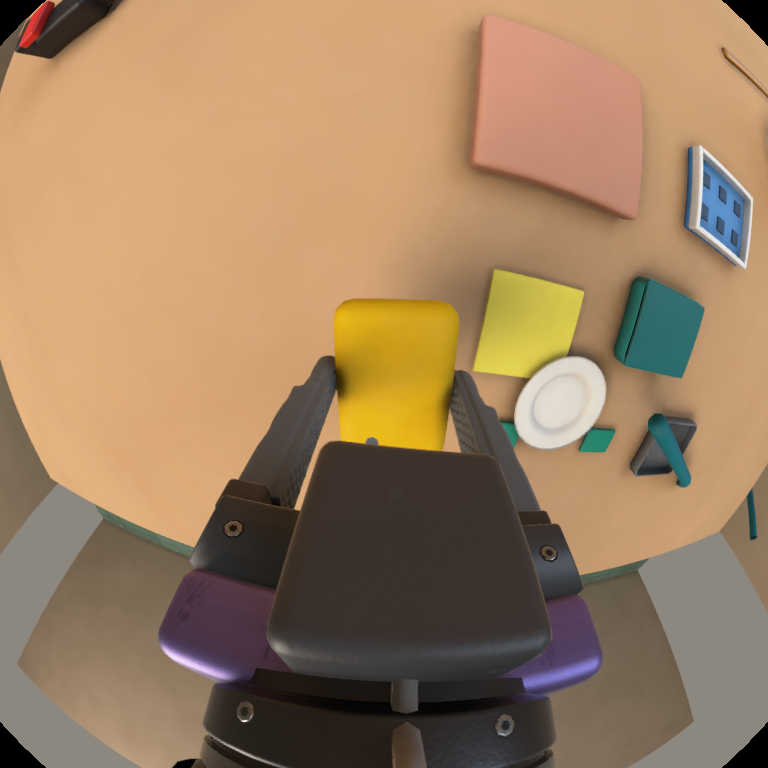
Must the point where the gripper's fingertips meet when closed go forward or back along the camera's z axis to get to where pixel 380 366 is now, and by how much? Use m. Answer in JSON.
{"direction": "back", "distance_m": 0.026}

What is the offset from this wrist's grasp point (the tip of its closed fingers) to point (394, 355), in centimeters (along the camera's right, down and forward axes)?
(-0.1, -0.9, -2.9)

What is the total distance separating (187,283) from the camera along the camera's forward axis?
8.45 inches

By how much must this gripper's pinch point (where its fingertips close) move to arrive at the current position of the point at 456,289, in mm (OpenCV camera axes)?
(47, -65, 45)

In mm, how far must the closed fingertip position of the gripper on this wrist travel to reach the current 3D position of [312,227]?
125

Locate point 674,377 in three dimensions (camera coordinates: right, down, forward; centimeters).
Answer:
(29.1, -0.7, 21.2)

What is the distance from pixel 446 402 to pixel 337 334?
0.06 metres

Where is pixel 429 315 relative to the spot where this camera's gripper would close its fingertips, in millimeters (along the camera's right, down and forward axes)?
(14, -26, -37)

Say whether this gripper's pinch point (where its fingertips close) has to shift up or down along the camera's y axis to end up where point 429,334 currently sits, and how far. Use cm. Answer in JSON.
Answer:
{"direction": "up", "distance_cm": 1.8}

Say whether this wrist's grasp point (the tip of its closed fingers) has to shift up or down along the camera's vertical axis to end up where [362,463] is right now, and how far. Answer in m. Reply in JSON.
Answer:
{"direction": "down", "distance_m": 0.016}

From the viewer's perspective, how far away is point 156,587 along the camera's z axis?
1.53m

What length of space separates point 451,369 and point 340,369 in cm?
5.3

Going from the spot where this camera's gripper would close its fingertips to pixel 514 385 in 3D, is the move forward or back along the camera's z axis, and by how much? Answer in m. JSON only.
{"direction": "forward", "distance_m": 0.077}

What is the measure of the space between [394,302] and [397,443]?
0.241 feet

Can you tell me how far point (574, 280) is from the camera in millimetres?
202

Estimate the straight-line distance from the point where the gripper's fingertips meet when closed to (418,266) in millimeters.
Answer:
90

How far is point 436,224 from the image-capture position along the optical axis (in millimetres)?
193

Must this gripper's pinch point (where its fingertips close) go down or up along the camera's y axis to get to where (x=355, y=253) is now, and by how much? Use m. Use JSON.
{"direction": "up", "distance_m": 0.088}

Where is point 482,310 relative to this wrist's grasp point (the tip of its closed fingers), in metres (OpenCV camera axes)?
(0.068, -0.051, 0.050)

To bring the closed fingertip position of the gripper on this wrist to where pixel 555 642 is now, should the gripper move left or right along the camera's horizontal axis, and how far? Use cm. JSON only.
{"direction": "right", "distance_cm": 2.4}
